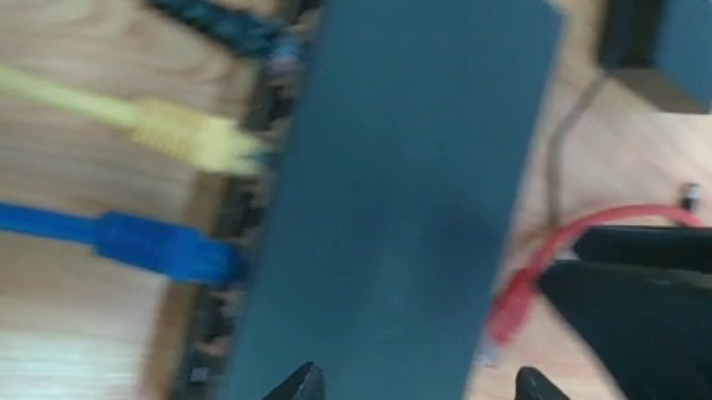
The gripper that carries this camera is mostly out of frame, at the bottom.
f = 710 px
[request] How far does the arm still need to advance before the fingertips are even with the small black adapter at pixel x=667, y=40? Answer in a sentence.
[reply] For the fingertips to be even with the small black adapter at pixel x=667, y=40, the arm must advance 0.188 m.
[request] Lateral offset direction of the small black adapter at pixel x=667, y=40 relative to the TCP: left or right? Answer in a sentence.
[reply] The small black adapter at pixel x=667, y=40 lies to the gripper's right.
